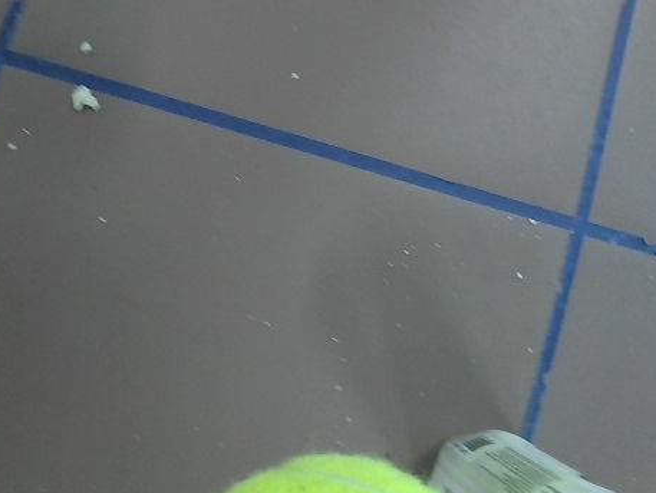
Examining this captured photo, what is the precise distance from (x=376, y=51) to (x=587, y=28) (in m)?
0.150

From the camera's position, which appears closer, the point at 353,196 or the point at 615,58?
the point at 353,196

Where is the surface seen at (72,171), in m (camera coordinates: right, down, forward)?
(-0.161, -0.047, 0.410)

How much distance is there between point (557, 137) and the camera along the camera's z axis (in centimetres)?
46.3

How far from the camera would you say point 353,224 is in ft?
1.436

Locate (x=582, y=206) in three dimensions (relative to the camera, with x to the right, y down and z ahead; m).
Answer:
(0.171, -0.027, 0.464)

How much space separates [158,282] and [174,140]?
92 millimetres

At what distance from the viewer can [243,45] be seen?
43.0 centimetres

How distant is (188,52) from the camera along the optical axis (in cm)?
42.4

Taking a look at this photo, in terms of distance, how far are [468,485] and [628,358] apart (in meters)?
0.163

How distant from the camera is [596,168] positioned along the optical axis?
18.36 inches

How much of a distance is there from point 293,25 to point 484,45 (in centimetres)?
13.1

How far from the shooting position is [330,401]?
0.432 metres

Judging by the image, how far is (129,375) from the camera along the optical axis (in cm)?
41.1

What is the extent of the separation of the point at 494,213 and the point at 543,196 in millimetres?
36

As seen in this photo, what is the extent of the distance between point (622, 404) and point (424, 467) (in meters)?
0.141

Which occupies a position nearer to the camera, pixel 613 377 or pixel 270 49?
pixel 270 49

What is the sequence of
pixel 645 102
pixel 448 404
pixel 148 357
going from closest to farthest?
pixel 148 357 < pixel 448 404 < pixel 645 102

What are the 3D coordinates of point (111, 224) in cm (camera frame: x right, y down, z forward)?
(-13.7, -1.4, 41.3)

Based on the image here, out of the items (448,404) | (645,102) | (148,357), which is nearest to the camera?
(148,357)

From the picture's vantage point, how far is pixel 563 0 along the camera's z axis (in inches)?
18.39

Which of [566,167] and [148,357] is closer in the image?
[148,357]

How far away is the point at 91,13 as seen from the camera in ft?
1.360
